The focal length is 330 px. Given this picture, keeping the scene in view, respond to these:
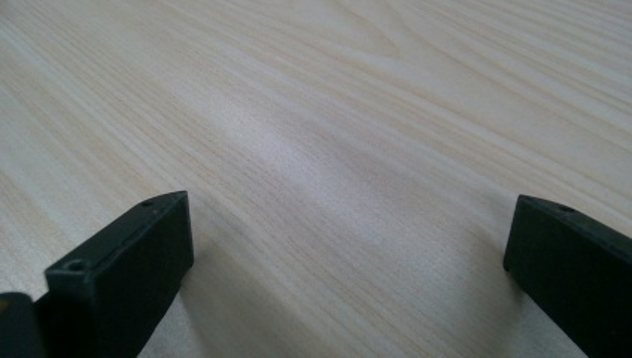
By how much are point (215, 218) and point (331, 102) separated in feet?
0.200

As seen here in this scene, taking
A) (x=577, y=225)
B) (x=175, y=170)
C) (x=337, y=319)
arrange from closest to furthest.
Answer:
(x=577, y=225), (x=337, y=319), (x=175, y=170)

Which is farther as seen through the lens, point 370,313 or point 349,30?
point 349,30

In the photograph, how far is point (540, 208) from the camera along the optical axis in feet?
0.242

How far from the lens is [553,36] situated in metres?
0.143

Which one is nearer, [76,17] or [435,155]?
[435,155]

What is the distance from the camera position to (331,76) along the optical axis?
0.131 m

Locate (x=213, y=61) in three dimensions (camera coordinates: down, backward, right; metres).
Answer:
(-0.049, -0.135, -0.042)

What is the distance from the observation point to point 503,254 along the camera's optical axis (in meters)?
0.099

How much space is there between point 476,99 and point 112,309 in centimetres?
13.2

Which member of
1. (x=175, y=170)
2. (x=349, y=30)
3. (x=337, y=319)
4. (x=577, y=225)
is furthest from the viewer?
(x=349, y=30)

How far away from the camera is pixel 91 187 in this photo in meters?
0.108

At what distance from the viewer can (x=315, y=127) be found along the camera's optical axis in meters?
0.120

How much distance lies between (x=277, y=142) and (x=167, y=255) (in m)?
0.059

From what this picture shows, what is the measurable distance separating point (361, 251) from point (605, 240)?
5.7cm

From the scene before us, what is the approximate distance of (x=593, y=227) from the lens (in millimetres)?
65

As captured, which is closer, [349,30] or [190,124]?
[190,124]

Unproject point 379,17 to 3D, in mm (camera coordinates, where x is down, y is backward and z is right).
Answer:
(-74, -148, 29)

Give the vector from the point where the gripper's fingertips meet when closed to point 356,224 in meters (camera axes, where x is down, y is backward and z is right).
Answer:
(0.008, 0.009, 0.004)

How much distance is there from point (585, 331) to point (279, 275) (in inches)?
2.82

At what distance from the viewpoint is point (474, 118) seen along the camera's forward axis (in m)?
0.122

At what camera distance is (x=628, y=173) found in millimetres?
111

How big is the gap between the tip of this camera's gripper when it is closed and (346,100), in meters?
0.039

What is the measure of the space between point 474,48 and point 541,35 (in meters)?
0.033

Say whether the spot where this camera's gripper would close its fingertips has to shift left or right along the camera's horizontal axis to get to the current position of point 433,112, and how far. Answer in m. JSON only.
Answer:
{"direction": "right", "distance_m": 0.036}

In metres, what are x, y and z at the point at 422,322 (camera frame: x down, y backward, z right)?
(0.040, -0.090, 0.030)

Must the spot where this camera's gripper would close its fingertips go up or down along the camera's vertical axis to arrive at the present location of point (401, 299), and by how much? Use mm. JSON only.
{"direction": "down", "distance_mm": 28}
